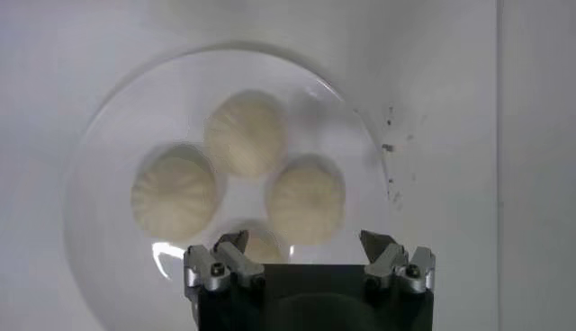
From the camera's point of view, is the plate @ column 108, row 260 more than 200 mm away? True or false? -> true
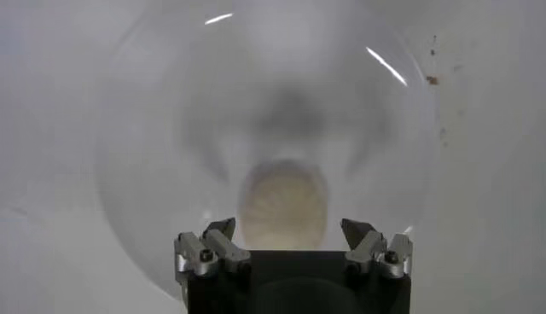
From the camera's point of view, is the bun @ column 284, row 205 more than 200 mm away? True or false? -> true
